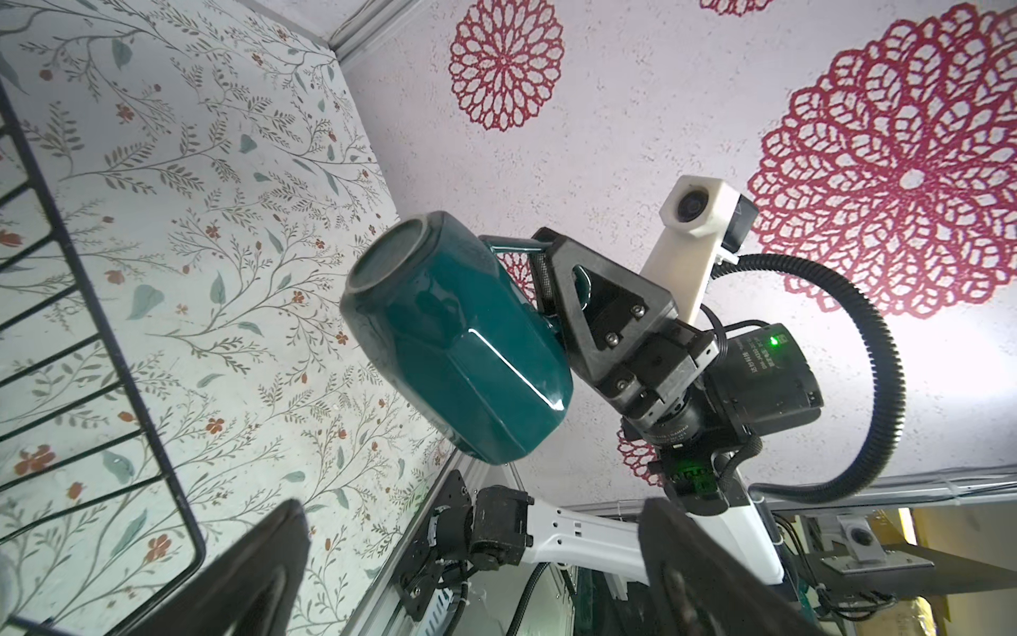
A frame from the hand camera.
1. What would you say the width of the teal mug @ (446, 327) is in cm?
6.9
2. Tell me the distance from the viewpoint to the teal mug @ (446, 327). Report lengths in cm.
14.4
